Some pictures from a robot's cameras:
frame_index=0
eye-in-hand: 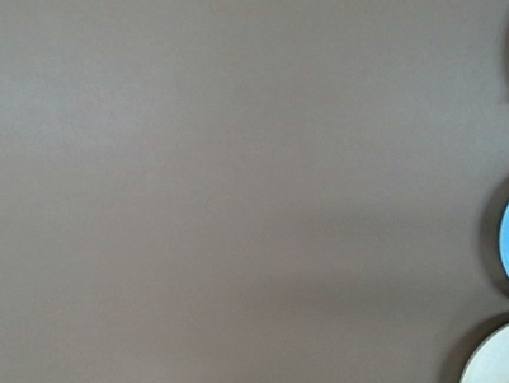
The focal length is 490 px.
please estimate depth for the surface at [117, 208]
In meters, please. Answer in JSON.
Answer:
{"result_m": 0.607}
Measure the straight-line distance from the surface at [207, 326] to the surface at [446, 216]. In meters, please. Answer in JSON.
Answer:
{"result_m": 0.332}
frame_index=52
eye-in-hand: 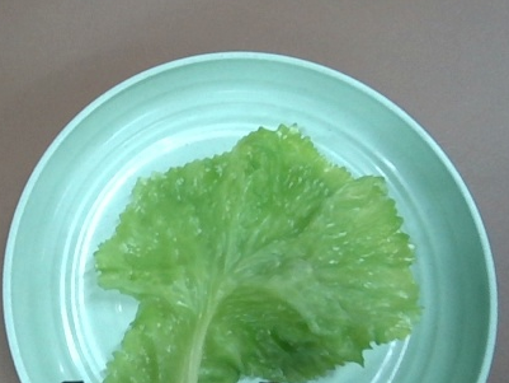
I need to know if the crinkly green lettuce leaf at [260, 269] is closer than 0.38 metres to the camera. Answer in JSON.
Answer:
{"result": true}
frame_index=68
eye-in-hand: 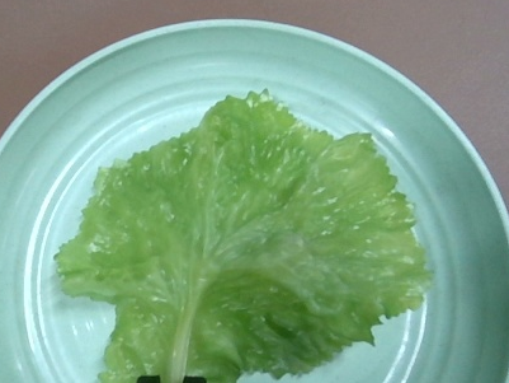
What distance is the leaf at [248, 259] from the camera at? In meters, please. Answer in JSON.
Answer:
{"result_m": 0.167}
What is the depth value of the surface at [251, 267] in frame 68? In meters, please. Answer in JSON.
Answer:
{"result_m": 0.166}
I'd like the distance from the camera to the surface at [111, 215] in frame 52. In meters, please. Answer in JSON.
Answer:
{"result_m": 0.213}
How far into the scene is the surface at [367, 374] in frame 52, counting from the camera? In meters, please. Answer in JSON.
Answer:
{"result_m": 0.210}
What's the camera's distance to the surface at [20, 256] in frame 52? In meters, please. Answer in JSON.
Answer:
{"result_m": 0.183}
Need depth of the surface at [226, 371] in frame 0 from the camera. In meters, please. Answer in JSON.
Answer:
{"result_m": 0.636}
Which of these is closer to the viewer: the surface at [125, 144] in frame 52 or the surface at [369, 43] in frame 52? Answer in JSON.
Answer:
{"result": "surface at [125, 144] in frame 52"}
